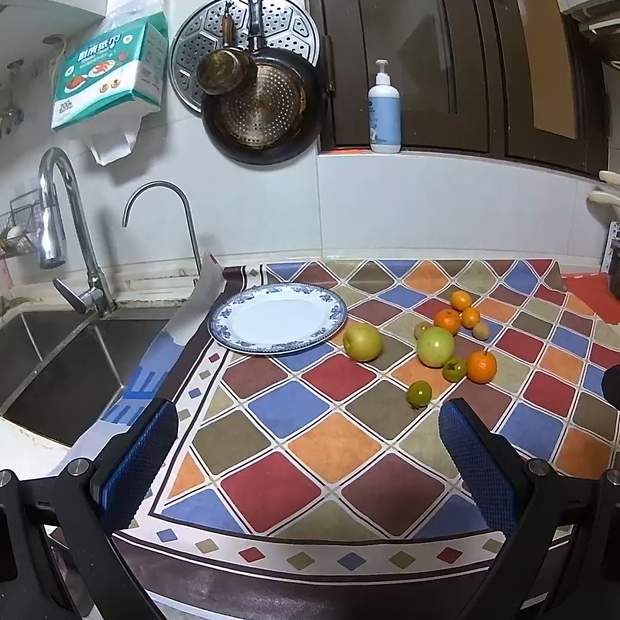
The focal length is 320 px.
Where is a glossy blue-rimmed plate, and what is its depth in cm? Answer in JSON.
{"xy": [279, 318], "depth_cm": 50.6}
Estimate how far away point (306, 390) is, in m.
0.361
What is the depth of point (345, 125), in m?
0.553
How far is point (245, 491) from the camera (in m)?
0.244
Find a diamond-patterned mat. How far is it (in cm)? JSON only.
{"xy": [333, 455], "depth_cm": 27.6}
